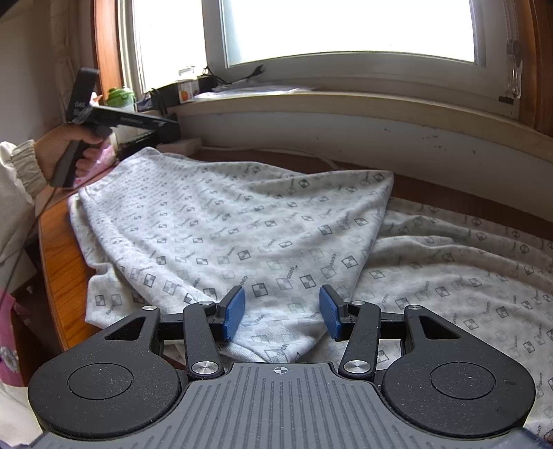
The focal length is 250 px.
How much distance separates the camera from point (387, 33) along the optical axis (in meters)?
0.300

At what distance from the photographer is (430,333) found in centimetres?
7.1

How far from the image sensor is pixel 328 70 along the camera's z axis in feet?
1.215

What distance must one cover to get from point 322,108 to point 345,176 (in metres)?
0.125

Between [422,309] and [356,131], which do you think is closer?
[422,309]

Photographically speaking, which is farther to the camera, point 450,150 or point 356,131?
point 356,131

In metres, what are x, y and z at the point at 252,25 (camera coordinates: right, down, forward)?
(-0.063, -0.452, 0.429)

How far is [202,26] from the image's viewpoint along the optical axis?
538mm

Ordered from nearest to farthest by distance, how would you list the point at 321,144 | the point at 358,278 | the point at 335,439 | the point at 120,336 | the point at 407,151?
the point at 335,439, the point at 120,336, the point at 358,278, the point at 407,151, the point at 321,144

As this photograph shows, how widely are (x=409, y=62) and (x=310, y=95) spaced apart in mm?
168

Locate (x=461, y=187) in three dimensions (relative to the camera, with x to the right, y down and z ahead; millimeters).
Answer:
(226, -55, 261)

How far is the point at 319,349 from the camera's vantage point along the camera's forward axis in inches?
4.50

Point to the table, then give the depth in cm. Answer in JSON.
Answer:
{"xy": [62, 263], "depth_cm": 21.0}

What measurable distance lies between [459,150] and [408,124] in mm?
73

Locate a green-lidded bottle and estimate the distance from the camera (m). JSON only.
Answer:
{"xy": [119, 98], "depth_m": 0.530}

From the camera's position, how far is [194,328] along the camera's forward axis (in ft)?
0.244

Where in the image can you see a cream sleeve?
(20,180)

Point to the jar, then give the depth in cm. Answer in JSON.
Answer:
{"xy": [188, 91], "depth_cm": 45.4}

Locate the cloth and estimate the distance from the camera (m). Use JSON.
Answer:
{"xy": [259, 234], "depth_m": 0.183}

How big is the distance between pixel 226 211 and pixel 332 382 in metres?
0.181

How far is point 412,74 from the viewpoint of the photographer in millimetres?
290

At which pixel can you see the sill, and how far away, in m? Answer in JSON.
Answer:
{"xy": [345, 103], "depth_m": 0.284}

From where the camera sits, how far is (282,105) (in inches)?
13.33
